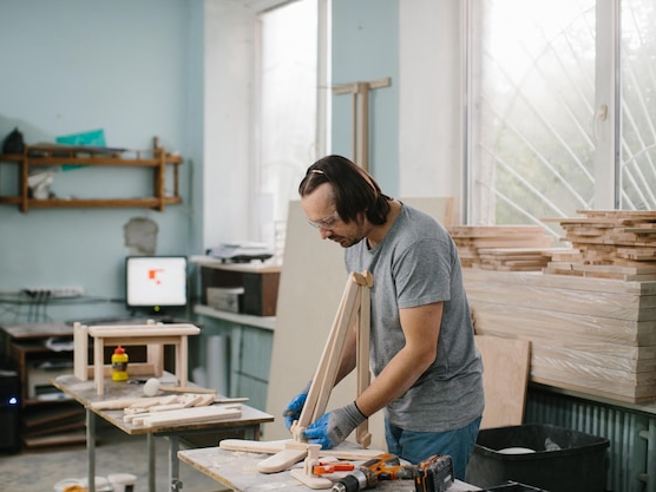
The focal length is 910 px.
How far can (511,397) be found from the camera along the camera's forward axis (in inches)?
141

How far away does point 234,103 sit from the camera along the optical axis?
6290 millimetres

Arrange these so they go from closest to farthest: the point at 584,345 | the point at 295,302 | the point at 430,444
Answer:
1. the point at 430,444
2. the point at 584,345
3. the point at 295,302

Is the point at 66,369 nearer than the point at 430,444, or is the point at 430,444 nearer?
the point at 430,444

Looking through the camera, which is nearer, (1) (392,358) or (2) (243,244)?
(1) (392,358)

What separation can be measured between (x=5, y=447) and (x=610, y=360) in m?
3.62

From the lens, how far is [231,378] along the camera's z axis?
580 cm

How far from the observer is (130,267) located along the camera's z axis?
6064 millimetres

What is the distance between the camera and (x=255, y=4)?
6.22 m

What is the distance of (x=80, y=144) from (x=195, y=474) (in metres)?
2.38

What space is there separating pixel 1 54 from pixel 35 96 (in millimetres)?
323

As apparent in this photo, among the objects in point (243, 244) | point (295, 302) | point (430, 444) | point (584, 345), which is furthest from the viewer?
point (243, 244)

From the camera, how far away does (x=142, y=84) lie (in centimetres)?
628

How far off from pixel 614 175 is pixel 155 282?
3.33 m

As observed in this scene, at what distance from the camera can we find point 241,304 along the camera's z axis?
553 centimetres

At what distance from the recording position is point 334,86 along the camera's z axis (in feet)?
15.9

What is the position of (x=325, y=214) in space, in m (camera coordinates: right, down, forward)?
(-0.01, -0.08, 2.38)

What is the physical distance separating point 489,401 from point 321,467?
1.59 m

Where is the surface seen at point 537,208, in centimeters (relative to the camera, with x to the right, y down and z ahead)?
(95, -17, 413)

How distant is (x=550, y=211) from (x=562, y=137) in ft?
1.09

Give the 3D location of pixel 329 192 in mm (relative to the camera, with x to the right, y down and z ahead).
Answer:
(5, -138, 2363)

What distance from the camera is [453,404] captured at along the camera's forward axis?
2412 millimetres

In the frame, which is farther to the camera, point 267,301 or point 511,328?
point 267,301
